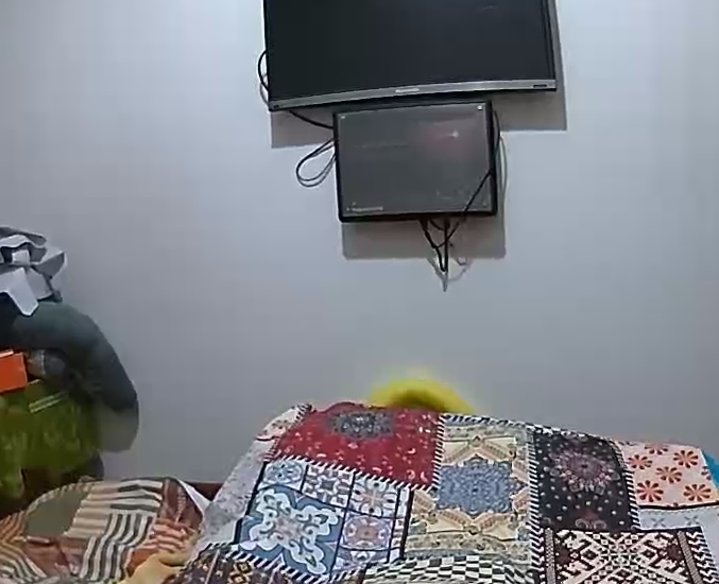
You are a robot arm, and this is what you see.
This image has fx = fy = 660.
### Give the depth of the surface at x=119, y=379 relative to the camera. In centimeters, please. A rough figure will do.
about 183cm

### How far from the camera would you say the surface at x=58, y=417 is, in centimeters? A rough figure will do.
about 173cm

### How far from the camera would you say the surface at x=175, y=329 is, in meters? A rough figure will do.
about 1.86m

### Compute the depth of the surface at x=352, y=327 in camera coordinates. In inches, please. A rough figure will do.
about 69in

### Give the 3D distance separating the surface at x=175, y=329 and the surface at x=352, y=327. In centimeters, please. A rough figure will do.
about 53cm

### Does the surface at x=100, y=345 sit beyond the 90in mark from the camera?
no

